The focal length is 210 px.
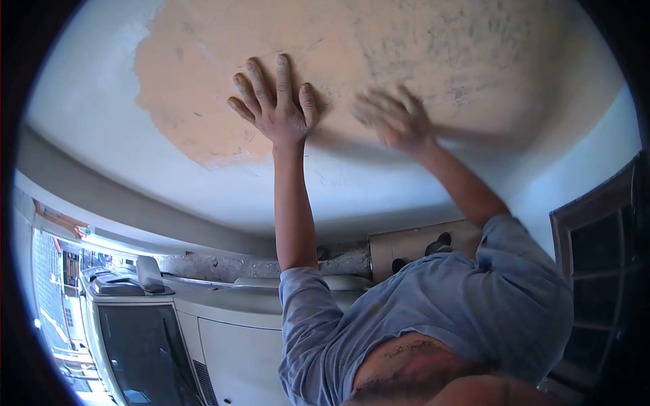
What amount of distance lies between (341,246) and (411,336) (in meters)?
1.649

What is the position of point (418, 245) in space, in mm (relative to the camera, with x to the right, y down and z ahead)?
(655, 318, 1459)

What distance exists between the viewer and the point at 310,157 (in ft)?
1.457

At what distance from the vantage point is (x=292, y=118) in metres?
0.279

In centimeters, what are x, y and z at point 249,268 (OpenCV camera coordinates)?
(-88.9, 70.0, 205.0)

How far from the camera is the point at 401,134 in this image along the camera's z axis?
0.312m

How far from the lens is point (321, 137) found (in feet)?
1.262

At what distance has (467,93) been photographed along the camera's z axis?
261mm

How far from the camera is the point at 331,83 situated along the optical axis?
0.261 metres

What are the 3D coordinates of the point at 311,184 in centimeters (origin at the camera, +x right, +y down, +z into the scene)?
(-5.5, -5.2, 55.8)

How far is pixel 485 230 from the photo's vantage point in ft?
0.937

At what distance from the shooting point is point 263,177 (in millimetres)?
492

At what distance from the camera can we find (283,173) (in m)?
0.343

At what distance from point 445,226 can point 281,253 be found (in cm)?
145.9
